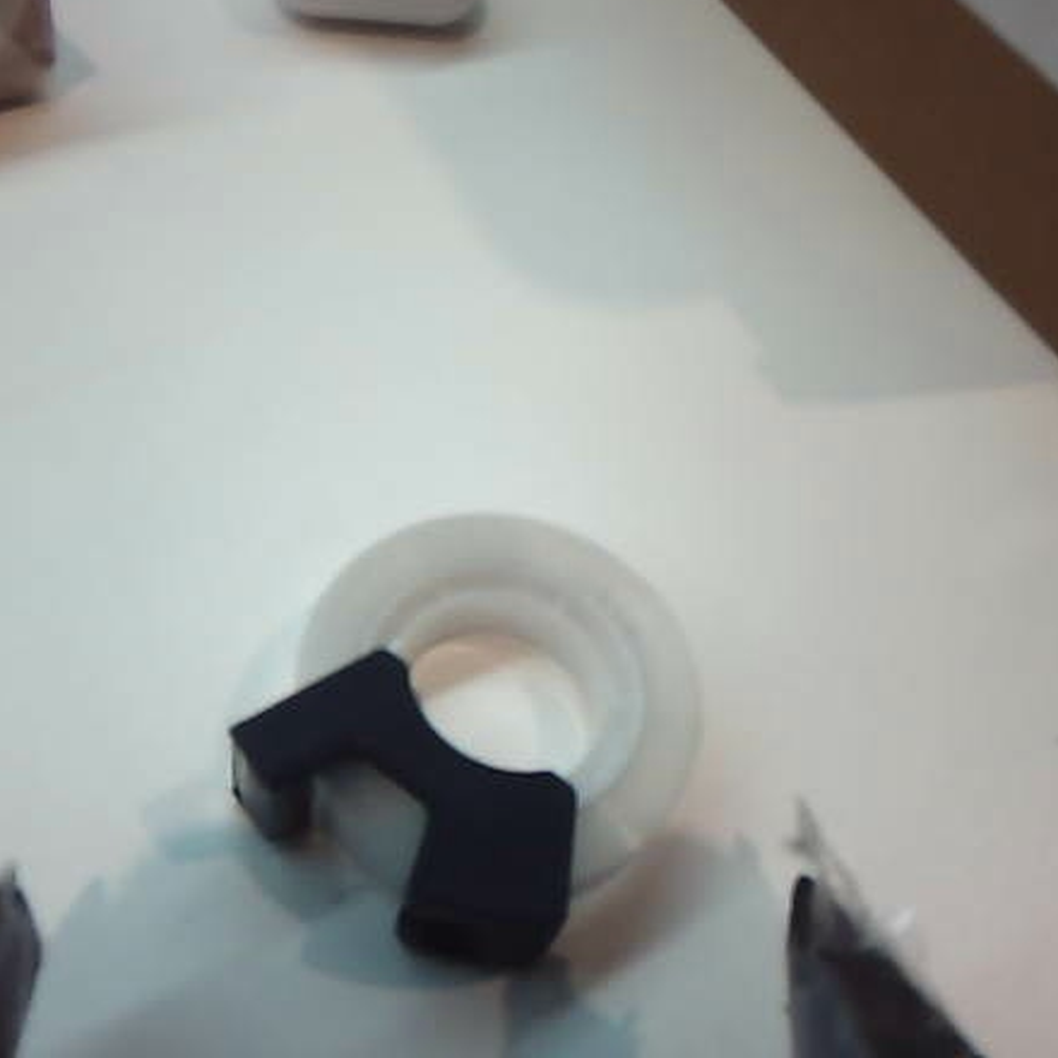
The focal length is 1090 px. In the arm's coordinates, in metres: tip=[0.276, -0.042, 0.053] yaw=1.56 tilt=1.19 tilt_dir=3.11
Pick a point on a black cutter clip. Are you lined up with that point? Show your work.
Black cutter clip: pixel (498, 837)
Where the gripper would land if lowered vertically: (403, 1010)
Offset right in the image ≈ 0.009 m
Offset up in the image ≈ 0.013 m
Image right, in the arm's axes = (cos(yaw), sin(yaw)) = (cos(1.56), sin(1.56)) = (0.011, 1.000)
Image up, in the arm's axes = (-sin(yaw), cos(yaw)) = (-1.000, 0.011)
Move = offset right × image right + offset up × image up = 0.009 × (0.011, 1.000) + 0.013 × (-1.000, 0.011) = (-0.013, 0.009) m
Goal = tip + move = (0.276, -0.042) + (-0.013, 0.009) = (0.263, -0.033) m
Length of the move = √((-0.013)² + 0.009²) = 0.016 m
Lined up (within 0.02 m)? 0.016 < 0.02, so yes
